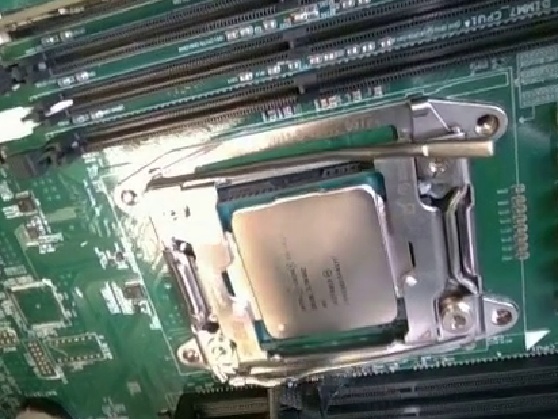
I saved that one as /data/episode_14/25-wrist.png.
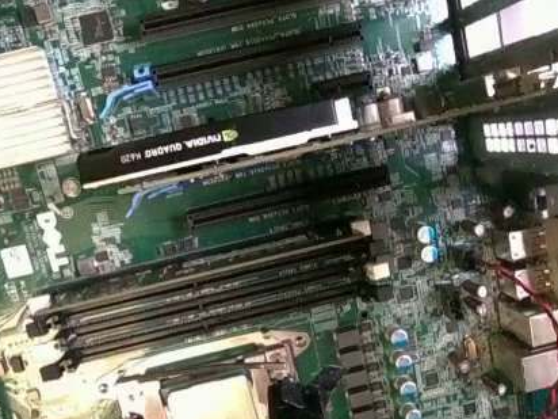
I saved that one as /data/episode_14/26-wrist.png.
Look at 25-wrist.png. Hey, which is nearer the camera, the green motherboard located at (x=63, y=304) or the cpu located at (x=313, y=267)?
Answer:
the cpu
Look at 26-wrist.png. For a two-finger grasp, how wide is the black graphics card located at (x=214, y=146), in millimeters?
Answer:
11 millimetres
